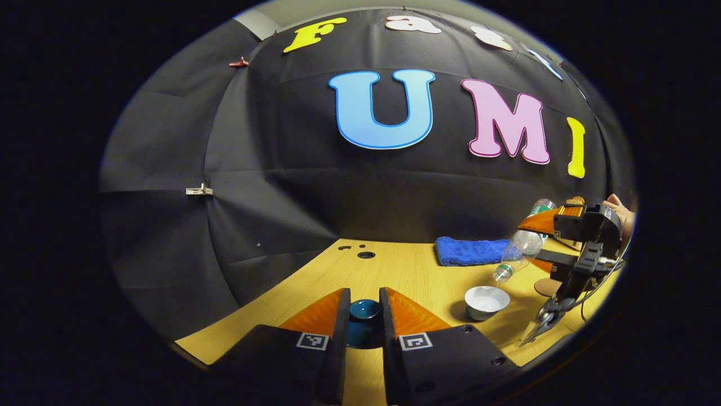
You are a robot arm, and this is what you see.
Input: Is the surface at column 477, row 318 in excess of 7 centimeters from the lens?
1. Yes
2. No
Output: 1.
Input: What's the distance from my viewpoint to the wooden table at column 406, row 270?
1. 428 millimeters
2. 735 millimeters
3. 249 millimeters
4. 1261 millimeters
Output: 1.
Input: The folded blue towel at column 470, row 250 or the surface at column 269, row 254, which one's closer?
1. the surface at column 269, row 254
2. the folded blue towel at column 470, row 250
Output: 2.
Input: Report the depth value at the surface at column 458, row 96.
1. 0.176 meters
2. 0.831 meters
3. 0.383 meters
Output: 3.
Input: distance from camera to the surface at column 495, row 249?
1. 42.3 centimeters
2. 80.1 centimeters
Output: 1.
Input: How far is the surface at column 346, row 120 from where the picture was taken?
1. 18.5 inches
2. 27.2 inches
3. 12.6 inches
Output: 1.
